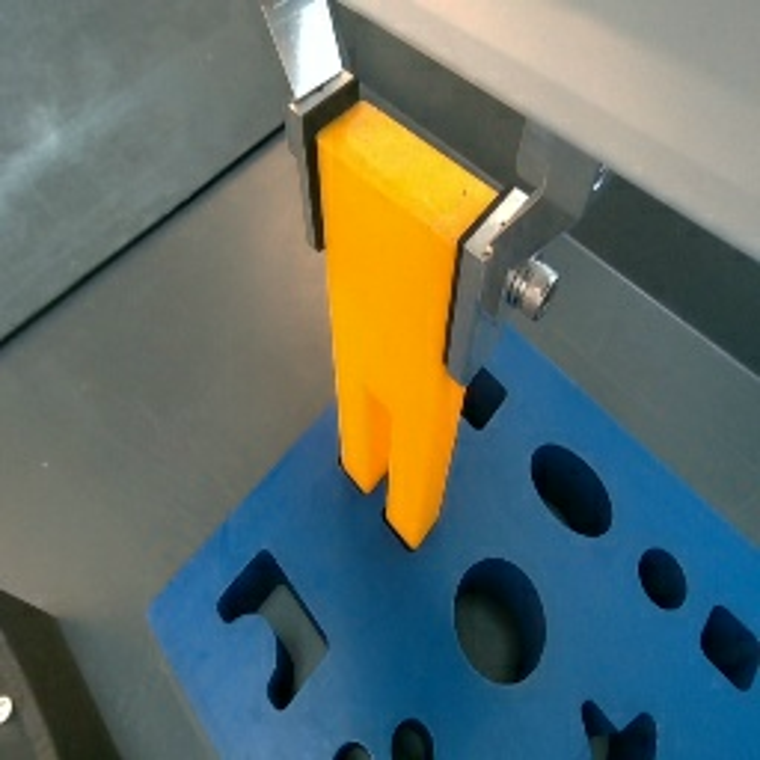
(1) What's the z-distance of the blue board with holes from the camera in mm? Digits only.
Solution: 217
